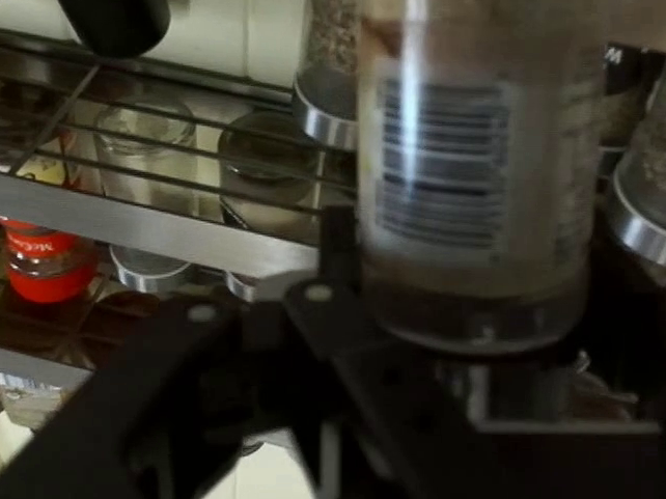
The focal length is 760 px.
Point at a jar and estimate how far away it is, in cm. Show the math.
Pixel: (486, 98)
Edges: (357, 93), (599, 100)
Size in pixels = √((599 - 357)² + (100 - 93)²) = 242 px
Real size ≈ 3.9 cm
Distance = focal length · real size / size in pixels = 760 · 3.9 / 242 = 12.2 cm
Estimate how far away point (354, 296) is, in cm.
12.4
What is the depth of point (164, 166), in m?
0.30
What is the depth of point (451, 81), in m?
0.12
